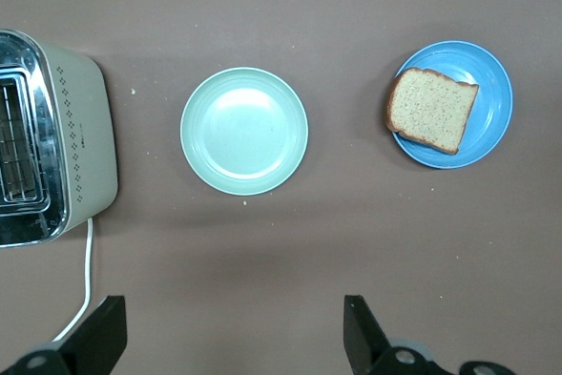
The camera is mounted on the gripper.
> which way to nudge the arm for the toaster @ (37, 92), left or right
Hmm, left.
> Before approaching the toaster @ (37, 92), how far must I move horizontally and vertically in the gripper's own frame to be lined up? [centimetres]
Go 23.7 cm to the left and 12.0 cm up.
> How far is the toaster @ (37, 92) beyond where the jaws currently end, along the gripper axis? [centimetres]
Around 25.5 cm to go.
